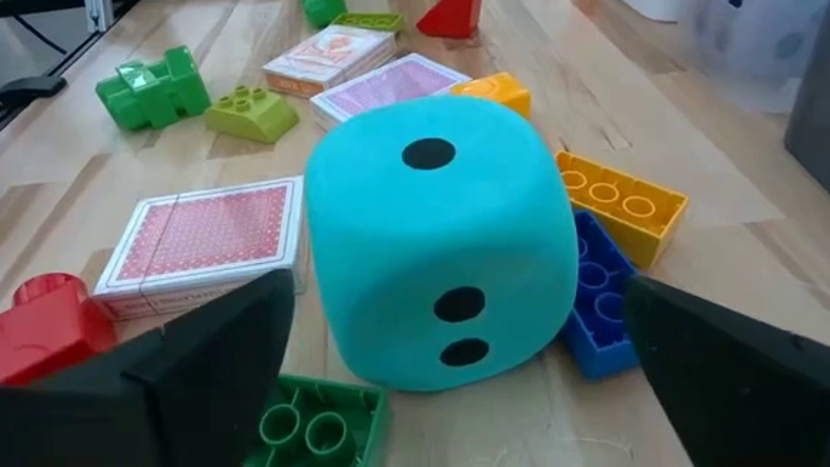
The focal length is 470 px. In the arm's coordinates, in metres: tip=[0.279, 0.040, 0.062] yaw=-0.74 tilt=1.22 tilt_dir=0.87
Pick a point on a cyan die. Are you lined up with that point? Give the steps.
Cyan die: at (442, 223)
Where the gripper would land if lowered vertically: (474, 436)
Error right in the image: about -0.003 m
Error up in the image: about 0.020 m
Image right, in the arm's axes = (cos(yaw), sin(yaw)) = (cos(-0.74), sin(-0.74)) = (0.738, -0.674)
Image up, in the arm's axes = (-sin(yaw), cos(yaw)) = (0.674, 0.738)
Move = error right * image right + error up * image up = -0.003 * (0.738, -0.674) + 0.020 * (0.674, 0.738) = (0.011, 0.017) m
Goal = tip + move = (0.279, 0.040) + (0.011, 0.017) = (0.290, 0.057) m
Length of the move = sqrt(0.011^2 + 0.017^2) = 0.02025 m
Lined up (within 0.02 m)? 0.02025 >= 0.02, so no
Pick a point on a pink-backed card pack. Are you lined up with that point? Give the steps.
Pink-backed card pack: at (208, 237)
Where the gripper would land if lowered vertically: (474, 436)
Error right in the image: about -0.116 m
Error up in the image: about 0.087 m
Image right, in the arm's axes = (cos(yaw), sin(yaw)) = (cos(-0.74), sin(-0.74)) = (0.738, -0.674)
Image up, in the arm's axes = (-sin(yaw), cos(yaw)) = (0.674, 0.738)
Move = error right * image right + error up * image up = -0.116 * (0.738, -0.674) + 0.087 * (0.674, 0.738) = (-0.027, 0.142) m
Goal = tip + move = (0.279, 0.040) + (-0.027, 0.142) = (0.252, 0.182) m
Length of the move = sqrt((-0.027)^2 + 0.142^2) = 0.145 m
Lined up (within 0.02 m)? 0.145 >= 0.02, so no
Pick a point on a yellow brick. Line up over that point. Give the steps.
Yellow brick: at (497, 87)
Where the gripper would land if lowered vertically: (474, 436)
Error right in the image: about 0.031 m
Error up in the image: about 0.185 m
Image right, in the arm's axes = (cos(yaw), sin(yaw)) = (cos(-0.74), sin(-0.74)) = (0.738, -0.674)
Image up, in the arm's axes = (-sin(yaw), cos(yaw)) = (0.674, 0.738)
Move = error right * image right + error up * image up = 0.031 * (0.738, -0.674) + 0.185 * (0.674, 0.738) = (0.148, 0.116) m
Goal = tip + move = (0.279, 0.040) + (0.148, 0.116) = (0.427, 0.156) m
Length of the move = sqrt(0.148^2 + 0.116^2) = 0.188 m
Already lined up (within 0.02 m)? 0.188 >= 0.02, so no
